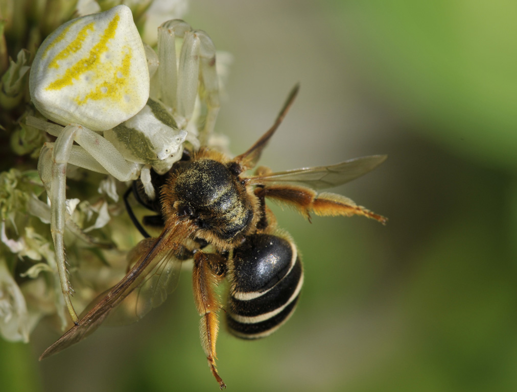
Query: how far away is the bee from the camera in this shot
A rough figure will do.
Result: 39 millimeters.
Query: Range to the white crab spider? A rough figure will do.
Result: 39 millimeters.
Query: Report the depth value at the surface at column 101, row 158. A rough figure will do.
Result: 38 millimeters.
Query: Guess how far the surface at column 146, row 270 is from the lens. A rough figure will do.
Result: 37 millimeters.
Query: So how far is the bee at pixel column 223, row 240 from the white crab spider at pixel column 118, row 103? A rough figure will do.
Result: 8 millimeters.
